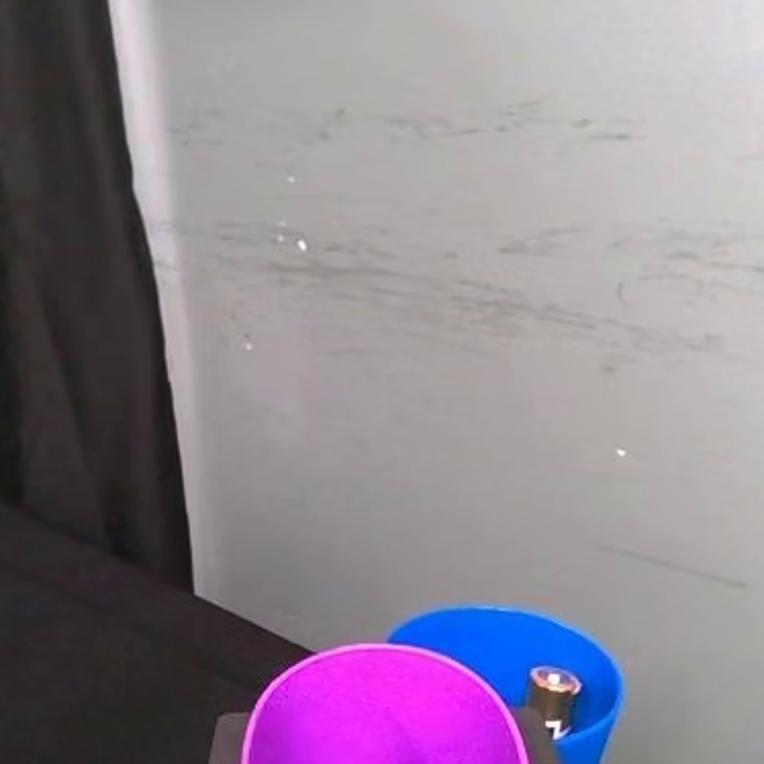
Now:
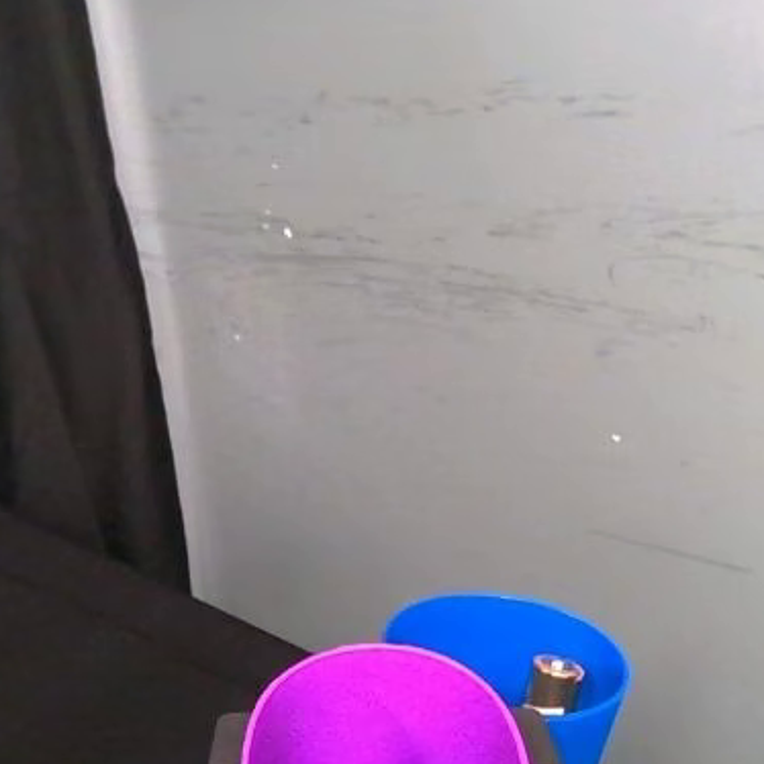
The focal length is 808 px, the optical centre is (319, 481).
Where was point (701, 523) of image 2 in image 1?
[703, 539]
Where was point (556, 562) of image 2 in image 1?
[559, 575]
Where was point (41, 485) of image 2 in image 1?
[50, 487]
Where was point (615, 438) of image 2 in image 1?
[620, 453]
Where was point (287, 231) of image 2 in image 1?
[301, 244]
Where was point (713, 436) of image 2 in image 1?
[717, 453]
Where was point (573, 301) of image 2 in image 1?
[581, 318]
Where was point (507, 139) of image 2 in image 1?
[521, 159]
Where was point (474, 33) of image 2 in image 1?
[492, 56]
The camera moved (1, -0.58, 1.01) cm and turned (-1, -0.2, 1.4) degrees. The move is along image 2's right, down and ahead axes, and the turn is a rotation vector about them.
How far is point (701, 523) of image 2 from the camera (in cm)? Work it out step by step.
Same point in image 1: (703, 539)
Lens distortion: small
Without the rotation = (703, 539) rotated by (1, 0.2, -1.4) degrees = (707, 515)
Parallax in y = 515 - 523 = -8 px, too small to triangulate
Depth ≈ 61.2 cm
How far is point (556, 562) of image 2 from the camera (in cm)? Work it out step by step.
Same point in image 1: (559, 575)
Lens distortion: small
Without the rotation = (559, 575) rotated by (1, 0.2, -1.4) degrees = (564, 555)
Parallax in x = 564 - 556 = 8 px, too small to triangulate
Depth ≈ 71.4 cm
